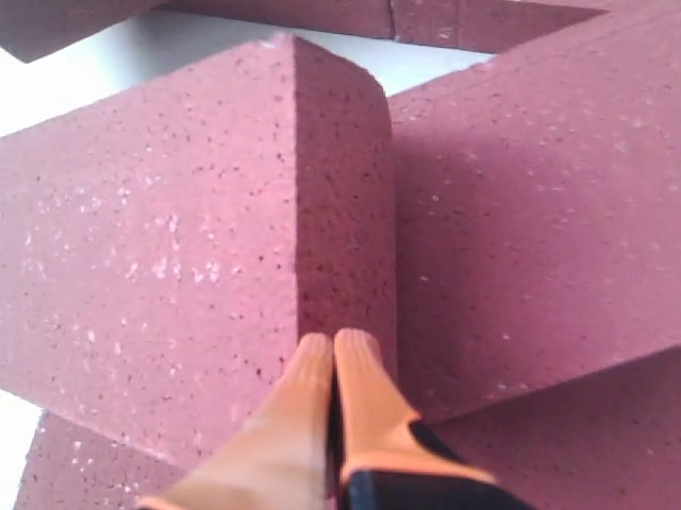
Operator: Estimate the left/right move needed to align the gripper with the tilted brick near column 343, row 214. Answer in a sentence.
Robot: Compared with the fingertips, the tilted brick near column 343, row 214 sits off to the side by 0.2 centimeters to the right.
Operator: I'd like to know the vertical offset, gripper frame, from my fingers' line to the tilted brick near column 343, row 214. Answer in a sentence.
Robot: In the wrist camera image, the vertical offset of the tilted brick near column 343, row 214 from the gripper's pointing line is 2.6 centimeters up.
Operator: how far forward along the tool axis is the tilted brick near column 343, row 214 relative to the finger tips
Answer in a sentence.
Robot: The axial distance from the jaws to the tilted brick near column 343, row 214 is 3.7 centimeters.
